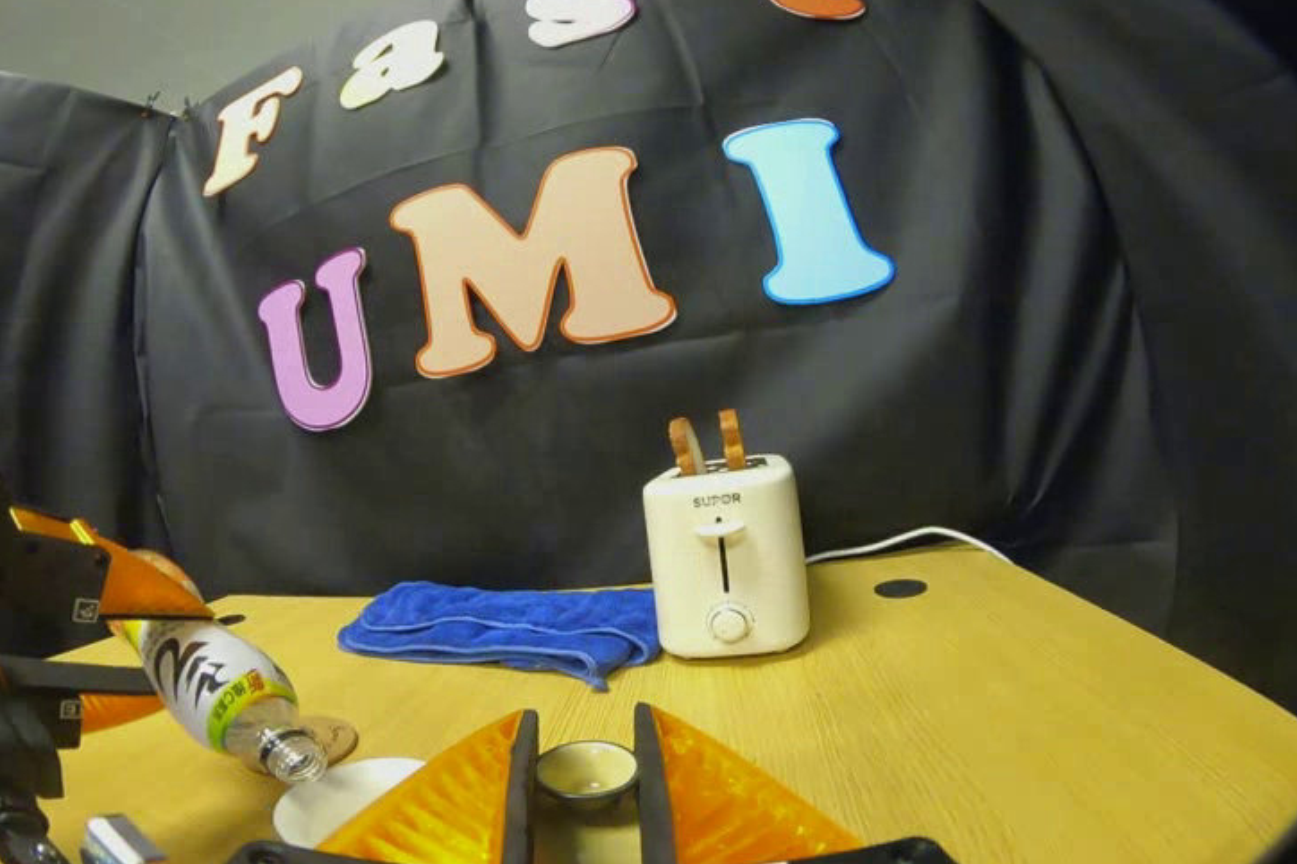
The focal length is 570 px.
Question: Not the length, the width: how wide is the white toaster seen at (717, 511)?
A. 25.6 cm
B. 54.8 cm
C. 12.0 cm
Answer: C.

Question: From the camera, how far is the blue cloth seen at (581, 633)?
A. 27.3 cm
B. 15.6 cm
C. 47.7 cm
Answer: C.

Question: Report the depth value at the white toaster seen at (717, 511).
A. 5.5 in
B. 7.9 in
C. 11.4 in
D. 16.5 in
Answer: D.

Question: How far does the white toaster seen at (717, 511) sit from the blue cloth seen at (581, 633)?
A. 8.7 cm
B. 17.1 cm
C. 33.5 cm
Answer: B.

